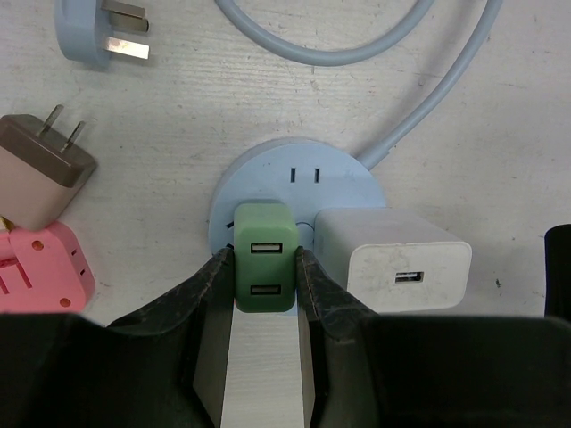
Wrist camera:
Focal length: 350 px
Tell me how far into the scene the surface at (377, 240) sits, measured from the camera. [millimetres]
144 mm
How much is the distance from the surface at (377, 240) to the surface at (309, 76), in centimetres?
10.6 cm
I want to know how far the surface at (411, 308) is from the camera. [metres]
0.150 m
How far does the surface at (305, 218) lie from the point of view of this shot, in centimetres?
19.0 cm
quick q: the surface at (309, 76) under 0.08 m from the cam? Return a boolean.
false
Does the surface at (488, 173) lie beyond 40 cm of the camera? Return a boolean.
false
